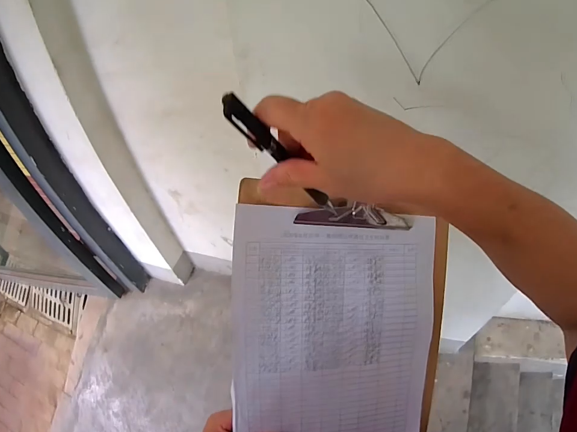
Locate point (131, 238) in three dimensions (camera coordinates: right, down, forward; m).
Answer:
(-0.677, 0.095, 1.496)

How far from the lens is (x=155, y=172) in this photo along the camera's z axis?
3.999 ft

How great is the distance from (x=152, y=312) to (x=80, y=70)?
121.3 cm

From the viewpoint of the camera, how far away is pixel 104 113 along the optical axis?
101.8 cm

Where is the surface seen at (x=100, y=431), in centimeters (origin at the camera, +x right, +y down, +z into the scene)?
(-87.2, 95.0, 129.6)

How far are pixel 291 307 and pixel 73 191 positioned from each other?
1210 mm

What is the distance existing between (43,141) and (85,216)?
1.261 ft

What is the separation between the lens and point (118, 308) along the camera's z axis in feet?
5.633

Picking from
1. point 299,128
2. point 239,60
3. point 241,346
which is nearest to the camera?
point 299,128

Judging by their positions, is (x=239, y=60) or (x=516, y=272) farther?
(x=239, y=60)

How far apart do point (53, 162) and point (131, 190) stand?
0.316 metres

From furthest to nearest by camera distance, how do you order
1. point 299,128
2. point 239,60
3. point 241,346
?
point 239,60
point 241,346
point 299,128

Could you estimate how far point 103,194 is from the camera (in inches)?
47.46

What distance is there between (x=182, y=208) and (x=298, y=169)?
3.844 ft

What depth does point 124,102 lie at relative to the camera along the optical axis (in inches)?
38.88

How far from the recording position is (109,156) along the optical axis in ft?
3.607

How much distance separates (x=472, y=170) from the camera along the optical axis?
0.222m

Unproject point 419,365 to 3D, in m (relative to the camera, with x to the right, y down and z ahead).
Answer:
(0.140, 0.165, 0.365)

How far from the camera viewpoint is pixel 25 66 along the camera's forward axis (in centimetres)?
78.1

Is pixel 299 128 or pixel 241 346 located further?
pixel 241 346

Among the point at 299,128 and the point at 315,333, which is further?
the point at 315,333

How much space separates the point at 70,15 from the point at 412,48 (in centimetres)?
87.7

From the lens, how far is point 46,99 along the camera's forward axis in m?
0.886
